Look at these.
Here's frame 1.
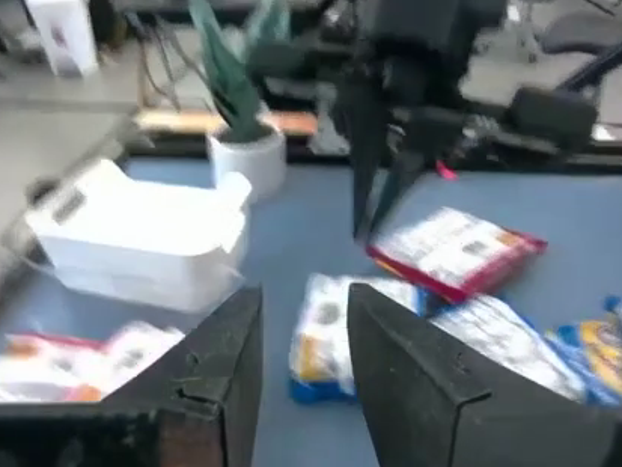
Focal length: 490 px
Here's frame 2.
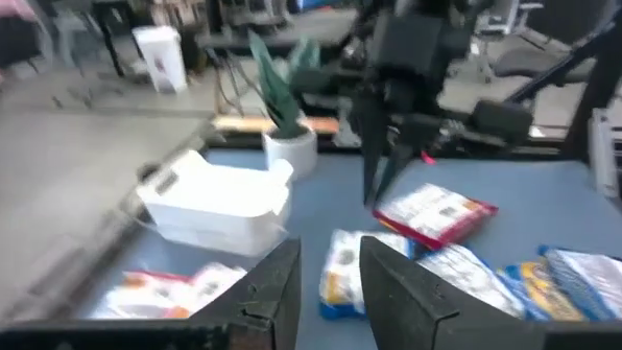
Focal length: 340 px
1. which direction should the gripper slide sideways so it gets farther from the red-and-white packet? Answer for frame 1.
Left.
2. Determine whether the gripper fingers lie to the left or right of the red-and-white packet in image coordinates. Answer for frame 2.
Left.
